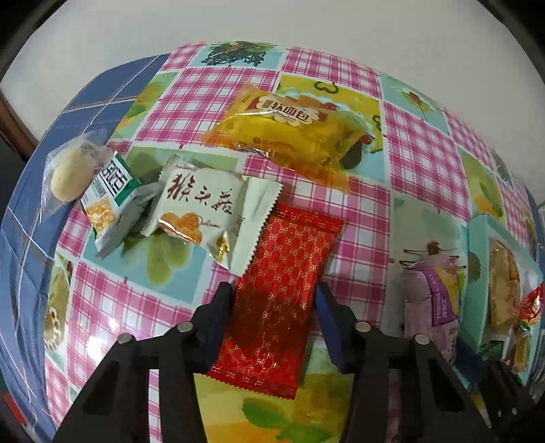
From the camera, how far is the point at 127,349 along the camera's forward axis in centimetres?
5.7

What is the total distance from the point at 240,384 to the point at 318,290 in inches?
3.00

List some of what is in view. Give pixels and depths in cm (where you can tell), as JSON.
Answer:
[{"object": "bagged pastry", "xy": [68, 170]}, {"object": "red patterned packet", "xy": [286, 273], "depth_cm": 12.0}, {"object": "green-white packet", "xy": [109, 194], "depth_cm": 11.7}, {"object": "yellow bread packet", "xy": [289, 133], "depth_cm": 12.2}, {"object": "white packet", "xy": [204, 207], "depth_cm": 12.5}, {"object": "purple packet", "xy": [432, 300], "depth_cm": 9.5}]

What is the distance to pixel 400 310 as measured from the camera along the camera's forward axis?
12.7cm

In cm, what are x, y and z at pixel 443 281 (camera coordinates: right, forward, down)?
(11.0, 9.7, 3.1)

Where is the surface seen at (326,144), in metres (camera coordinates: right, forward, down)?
(0.035, 0.122, -0.057)

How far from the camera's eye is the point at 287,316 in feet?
0.371

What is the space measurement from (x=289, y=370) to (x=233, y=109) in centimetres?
17.2

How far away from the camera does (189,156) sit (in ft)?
0.522

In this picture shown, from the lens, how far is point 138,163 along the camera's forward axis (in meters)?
0.156

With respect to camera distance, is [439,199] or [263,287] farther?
[439,199]

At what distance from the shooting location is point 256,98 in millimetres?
122

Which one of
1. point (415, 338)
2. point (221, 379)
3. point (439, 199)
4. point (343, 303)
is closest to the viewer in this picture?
point (415, 338)

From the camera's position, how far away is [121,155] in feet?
0.522

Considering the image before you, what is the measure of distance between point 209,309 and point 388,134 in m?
0.219

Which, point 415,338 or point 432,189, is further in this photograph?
point 432,189

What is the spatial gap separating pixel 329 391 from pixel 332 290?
0.238 ft

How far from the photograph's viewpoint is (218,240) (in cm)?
12.2
